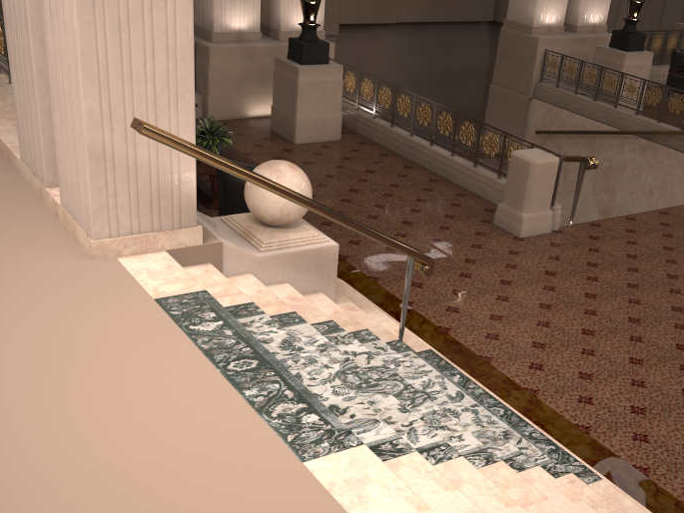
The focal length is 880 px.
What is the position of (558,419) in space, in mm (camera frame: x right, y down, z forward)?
(1534, 1146, 6097)

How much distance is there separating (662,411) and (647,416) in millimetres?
158

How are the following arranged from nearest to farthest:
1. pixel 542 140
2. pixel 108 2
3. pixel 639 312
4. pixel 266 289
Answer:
1. pixel 108 2
2. pixel 266 289
3. pixel 639 312
4. pixel 542 140

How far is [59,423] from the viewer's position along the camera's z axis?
3.98 meters

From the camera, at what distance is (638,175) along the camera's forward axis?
1373 cm

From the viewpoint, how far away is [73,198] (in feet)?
19.2

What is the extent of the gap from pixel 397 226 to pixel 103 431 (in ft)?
19.1

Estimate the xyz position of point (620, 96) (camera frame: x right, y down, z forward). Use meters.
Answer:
(4.55, -2.58, 14.77)

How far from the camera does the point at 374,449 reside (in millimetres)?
4195

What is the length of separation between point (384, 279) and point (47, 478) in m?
4.82

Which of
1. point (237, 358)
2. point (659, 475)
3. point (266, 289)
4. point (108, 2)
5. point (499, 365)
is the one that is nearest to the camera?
point (237, 358)

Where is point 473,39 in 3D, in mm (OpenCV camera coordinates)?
(3423, -5547, 23763)

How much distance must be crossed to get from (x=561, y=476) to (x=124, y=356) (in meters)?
2.56

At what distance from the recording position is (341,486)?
12.1ft

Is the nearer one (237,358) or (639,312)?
(237,358)

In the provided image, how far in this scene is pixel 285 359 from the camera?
195 inches

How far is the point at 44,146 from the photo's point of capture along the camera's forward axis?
20.8 ft

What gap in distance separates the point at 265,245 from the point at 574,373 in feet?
8.43

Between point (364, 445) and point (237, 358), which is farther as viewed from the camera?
point (237, 358)

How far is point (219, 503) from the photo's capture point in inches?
139

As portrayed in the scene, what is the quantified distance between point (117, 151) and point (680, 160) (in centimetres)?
983

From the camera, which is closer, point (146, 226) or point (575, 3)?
point (146, 226)

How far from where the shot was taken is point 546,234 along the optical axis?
9.51 m
